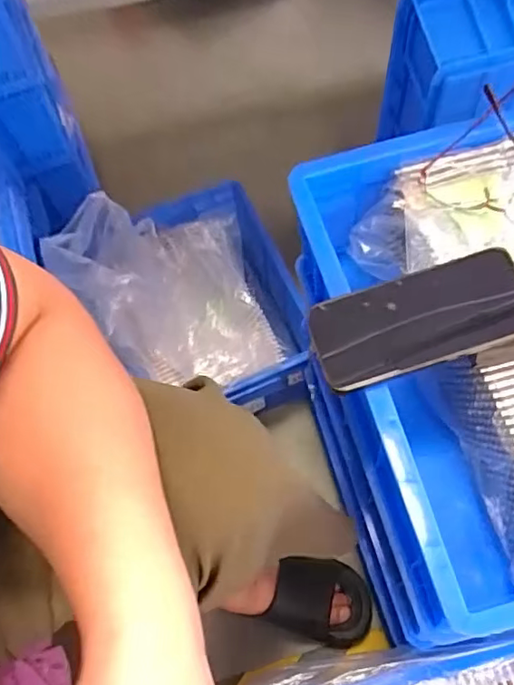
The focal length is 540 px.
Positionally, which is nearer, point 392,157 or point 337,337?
point 337,337

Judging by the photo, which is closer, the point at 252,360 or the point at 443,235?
the point at 443,235

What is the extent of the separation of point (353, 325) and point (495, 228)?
14.4 centimetres

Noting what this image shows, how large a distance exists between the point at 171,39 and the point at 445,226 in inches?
44.49

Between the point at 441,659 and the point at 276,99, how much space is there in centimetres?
106.6

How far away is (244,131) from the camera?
1272mm

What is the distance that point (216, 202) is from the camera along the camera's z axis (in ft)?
3.016

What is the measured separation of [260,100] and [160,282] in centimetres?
57.7

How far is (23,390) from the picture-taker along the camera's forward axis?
277mm

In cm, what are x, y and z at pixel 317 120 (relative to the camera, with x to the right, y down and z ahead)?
(13.3, -41.3, 120.6)

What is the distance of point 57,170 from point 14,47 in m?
0.155

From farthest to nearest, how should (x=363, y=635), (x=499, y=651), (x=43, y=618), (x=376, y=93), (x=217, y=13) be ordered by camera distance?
(x=217, y=13), (x=376, y=93), (x=363, y=635), (x=499, y=651), (x=43, y=618)

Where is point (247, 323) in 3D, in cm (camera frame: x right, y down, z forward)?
(-0.7, -1.5, 80.1)

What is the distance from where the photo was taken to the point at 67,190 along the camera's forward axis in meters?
0.880

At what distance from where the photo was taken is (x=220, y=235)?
89.0 centimetres

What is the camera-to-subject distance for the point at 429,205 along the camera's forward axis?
19.36 inches

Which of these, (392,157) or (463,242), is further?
(392,157)

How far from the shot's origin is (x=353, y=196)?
0.547m

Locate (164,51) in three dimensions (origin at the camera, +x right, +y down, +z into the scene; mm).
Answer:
(-186, -609, 1439)

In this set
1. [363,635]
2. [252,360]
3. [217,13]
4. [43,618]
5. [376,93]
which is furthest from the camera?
[217,13]

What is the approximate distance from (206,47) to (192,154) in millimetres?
234

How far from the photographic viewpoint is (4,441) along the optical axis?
10.53 inches

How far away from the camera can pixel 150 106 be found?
144.1 cm
